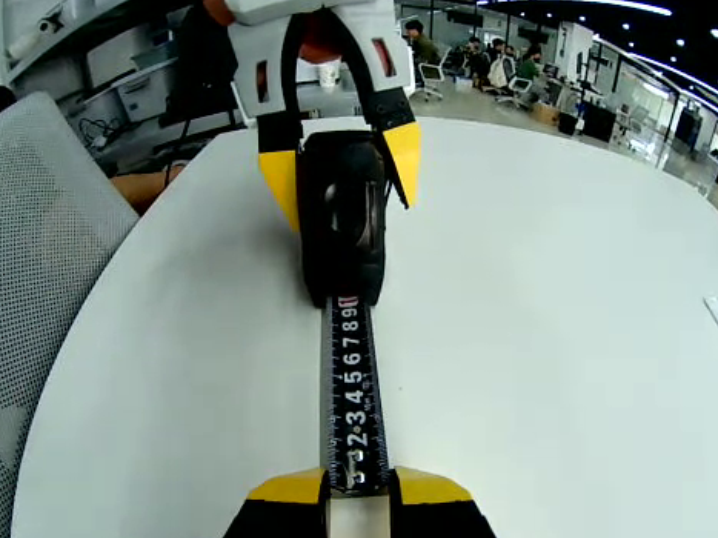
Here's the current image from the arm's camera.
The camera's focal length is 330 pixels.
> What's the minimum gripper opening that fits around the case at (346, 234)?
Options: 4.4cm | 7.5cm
4.4cm
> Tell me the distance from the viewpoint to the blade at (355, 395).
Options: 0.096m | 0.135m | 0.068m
0.135m
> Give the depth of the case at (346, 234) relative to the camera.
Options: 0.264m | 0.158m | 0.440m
0.158m
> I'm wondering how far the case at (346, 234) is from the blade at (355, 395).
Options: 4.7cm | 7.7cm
7.7cm
